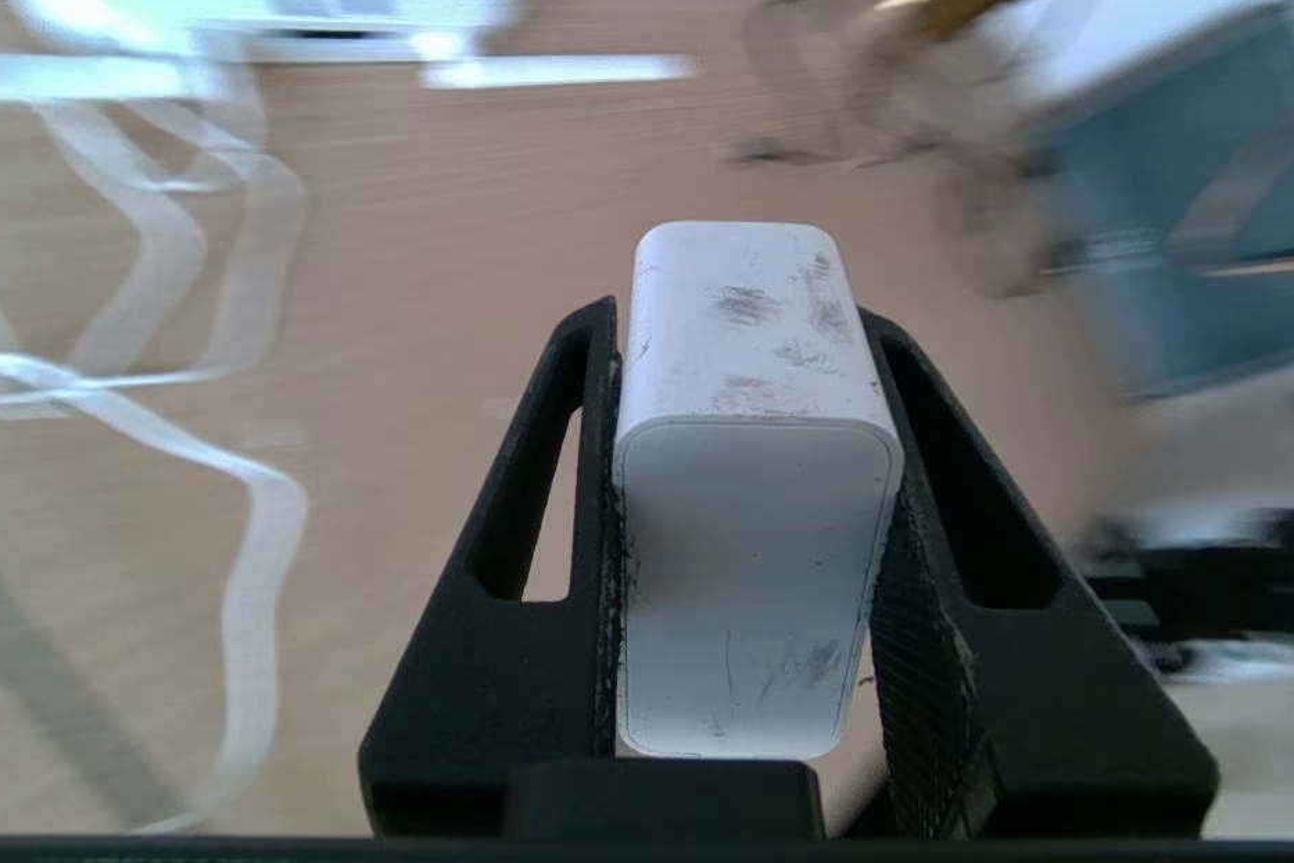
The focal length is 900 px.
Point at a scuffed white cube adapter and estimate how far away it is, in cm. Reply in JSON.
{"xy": [752, 475], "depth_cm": 9.3}
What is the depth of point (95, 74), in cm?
34.0
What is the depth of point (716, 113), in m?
0.596
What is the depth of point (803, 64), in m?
0.685
